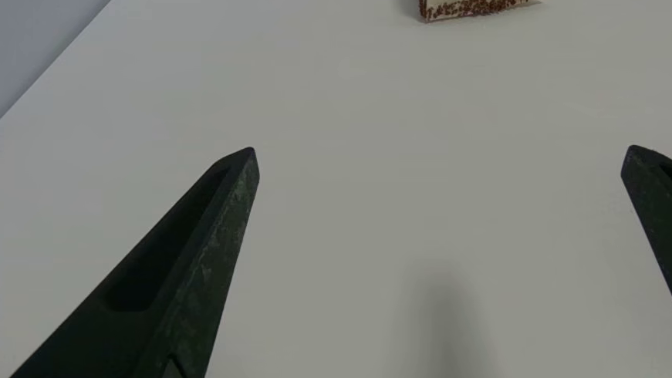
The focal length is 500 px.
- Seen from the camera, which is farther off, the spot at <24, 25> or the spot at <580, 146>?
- The farther one is the spot at <24, 25>.
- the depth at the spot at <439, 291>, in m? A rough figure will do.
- Around 0.20 m.
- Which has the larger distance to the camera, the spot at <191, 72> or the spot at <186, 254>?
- The more distant is the spot at <191, 72>.
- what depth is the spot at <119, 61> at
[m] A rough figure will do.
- Looks like 0.35 m.
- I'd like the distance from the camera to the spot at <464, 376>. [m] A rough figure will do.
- Close to 0.17 m.
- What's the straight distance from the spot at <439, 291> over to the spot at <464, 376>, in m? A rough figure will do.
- Somewhere around 0.04 m.
